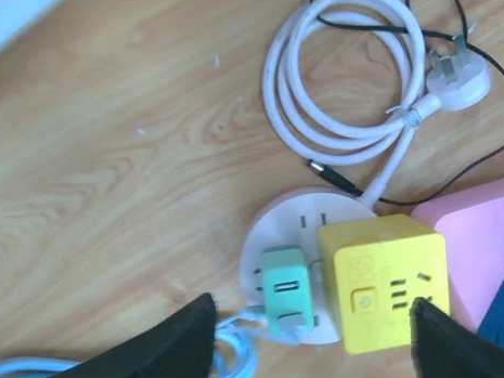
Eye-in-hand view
Q1. Printing this photo line by line beginning at the top, would the plug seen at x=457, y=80 start printing later than the yellow plastic cube socket?
A1. No

Q2. A graduated filter darkens the photo progressively toward its bottom edge. Which of the plug or the yellow plastic cube socket gets darkened more?
A2. The yellow plastic cube socket

